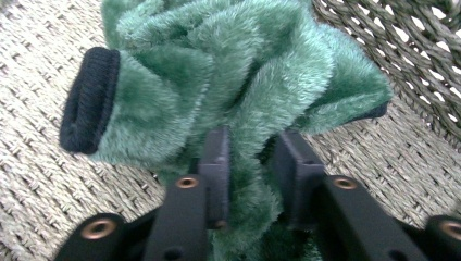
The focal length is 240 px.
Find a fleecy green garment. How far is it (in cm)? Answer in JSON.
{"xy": [239, 82], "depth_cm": 9.8}
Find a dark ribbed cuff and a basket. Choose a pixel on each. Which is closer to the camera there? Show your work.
Dark ribbed cuff: pixel (89, 100), depth ≈ 8.9 cm
Basket: pixel (37, 163), depth ≈ 15.8 cm
Comparison: 8.9 < 15.8
Closer to the camera: dark ribbed cuff
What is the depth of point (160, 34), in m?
0.10
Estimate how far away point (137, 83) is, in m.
0.09
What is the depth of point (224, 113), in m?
0.11
